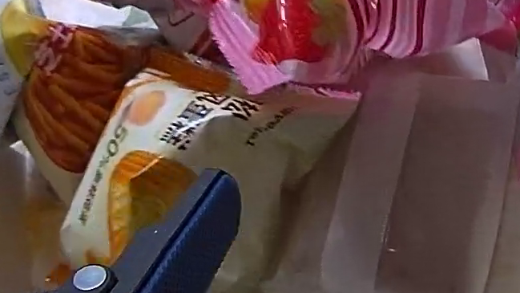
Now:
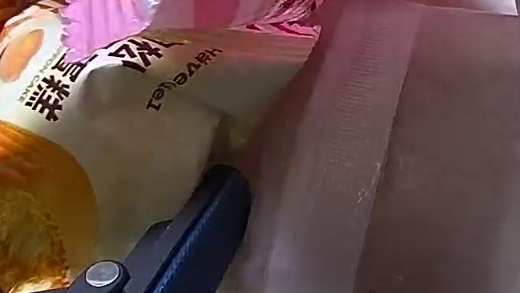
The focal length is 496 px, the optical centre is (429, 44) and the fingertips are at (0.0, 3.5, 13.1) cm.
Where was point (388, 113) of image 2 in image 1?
[400, 147]
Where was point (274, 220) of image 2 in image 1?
[329, 220]
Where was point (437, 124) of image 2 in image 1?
[434, 152]
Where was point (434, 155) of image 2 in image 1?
[431, 175]
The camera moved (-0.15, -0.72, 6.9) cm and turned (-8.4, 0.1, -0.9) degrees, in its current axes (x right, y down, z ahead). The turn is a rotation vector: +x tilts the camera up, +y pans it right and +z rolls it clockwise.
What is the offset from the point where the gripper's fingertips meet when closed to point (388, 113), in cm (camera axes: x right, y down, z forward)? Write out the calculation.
Same point in image 1: (400, 147)
Lens distortion: small
Without the rotation = (400, 147) rotated by (8.4, -0.1, 0.9) degrees = (399, 72)
Disparity in y = 72 − 113 = -41 px
Pixels from centre = 72 − 44 = 28 px
Depth = (focal length × move down − pixels from centre × move ahead) ÷ disparity = (496 × (-0.72) − 28 × 6.9) ÷ (-41) = (-357.12 − 193.2) ÷ (-41) = -550.32 ÷ (-41) = 13.4 cm
Right of the camera = (x − centre x) × depth ÷ focal length = (388 − 429) × 13.4 ÷ 496 = -1.1 cm
Down from the camera = (y − centre y) × depth ÷ focal length = (113 − 44) × 13.4 ÷ 496 = 1.9 cm
From the fingertips = (right, down, depth) − fingertips = (-1.1, 1.9, 13.4) − (0.0, 3.5, 13.1) = (-1.1, -1.6, 0.3) cm
Would closing now pinch that exact spot? maybe
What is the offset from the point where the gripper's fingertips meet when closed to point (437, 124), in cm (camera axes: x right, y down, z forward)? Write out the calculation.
Same point in image 1: (434, 152)
Lens distortion: small
Without the rotation = (434, 152) rotated by (8.4, -0.1, 0.9) degrees = (432, 78)
Disparity in y = 78 − 124 = -46 px
Pixels from centre = 78 − 44 = 34 px
Depth = (focal length × move down − pixels from centre × move ahead) ÷ disparity = (496 × (-0.72) − 34 × 6.9) ÷ (-46) = (-357.12 − 234.6) ÷ (-46) = -591.72 ÷ (-46) = 12.9 cm
Right of the camera = (x − centre x) × depth ÷ focal length = (437 − 429) × 12.9 ÷ 496 = 0.2 cm
Down from the camera = (y − centre y) × depth ÷ focal length = (124 − 44) × 12.9 ÷ 496 = 2.1 cm
From the fingertips = (right, down, depth) − fingertips = (0.2, 2.1, 12.9) − (0.0, 3.5, 13.1) = (0.2, -1.4, -0.2) cm
Would closing now pinch that exact spot? maybe
